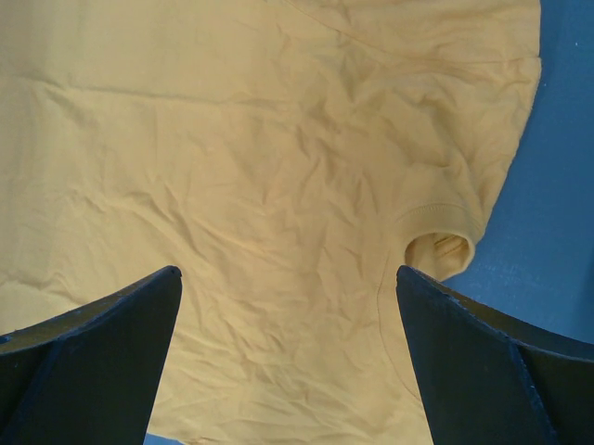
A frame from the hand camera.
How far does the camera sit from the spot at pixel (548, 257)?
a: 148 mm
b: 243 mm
b
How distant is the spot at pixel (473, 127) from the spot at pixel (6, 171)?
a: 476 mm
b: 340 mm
a
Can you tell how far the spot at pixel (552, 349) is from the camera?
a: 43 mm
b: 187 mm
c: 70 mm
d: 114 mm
c
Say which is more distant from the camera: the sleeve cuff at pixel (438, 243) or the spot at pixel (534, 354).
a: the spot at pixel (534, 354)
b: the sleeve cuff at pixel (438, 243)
b
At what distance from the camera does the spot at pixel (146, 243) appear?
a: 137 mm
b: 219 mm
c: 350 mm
c
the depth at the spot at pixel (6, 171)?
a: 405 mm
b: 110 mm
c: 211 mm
a
